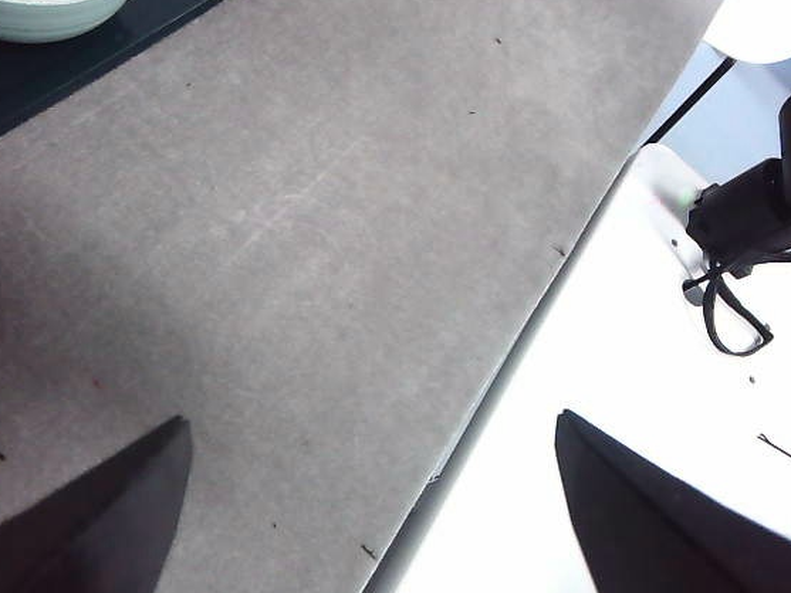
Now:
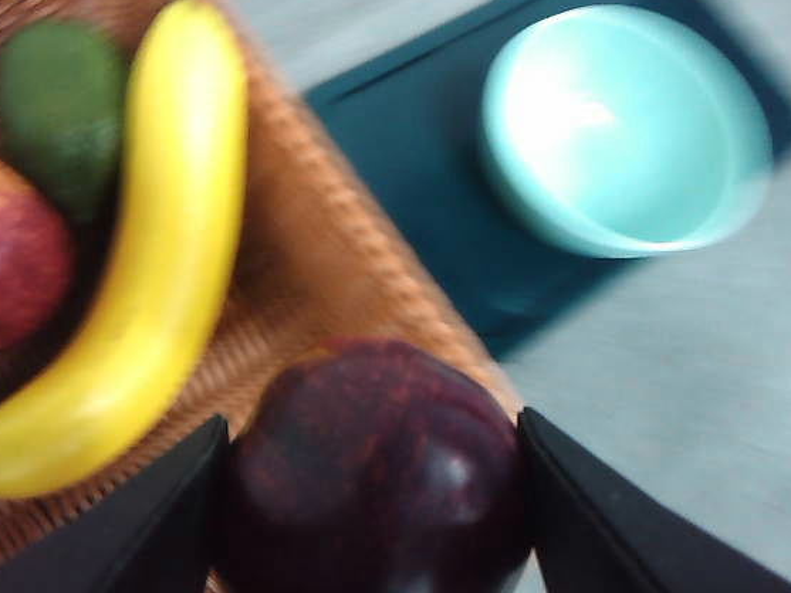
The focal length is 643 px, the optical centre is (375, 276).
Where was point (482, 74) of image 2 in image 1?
out of view
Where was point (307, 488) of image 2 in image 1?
moved
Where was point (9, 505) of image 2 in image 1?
out of view
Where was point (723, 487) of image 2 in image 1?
[215, 259]
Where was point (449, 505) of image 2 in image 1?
moved
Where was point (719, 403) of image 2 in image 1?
[207, 187]
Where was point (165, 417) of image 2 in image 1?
out of view
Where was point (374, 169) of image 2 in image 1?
out of view
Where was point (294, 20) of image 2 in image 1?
out of view
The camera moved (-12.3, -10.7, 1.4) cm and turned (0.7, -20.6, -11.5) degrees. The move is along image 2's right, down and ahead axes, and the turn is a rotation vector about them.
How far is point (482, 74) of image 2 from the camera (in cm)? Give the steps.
Match in image 1: out of view, so can't triangulate
Depth by eye ≈ 35.4 cm
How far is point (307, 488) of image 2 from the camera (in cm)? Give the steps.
Match in image 1: it moved, so can't triangulate
Depth by eye ≈ 9.6 cm
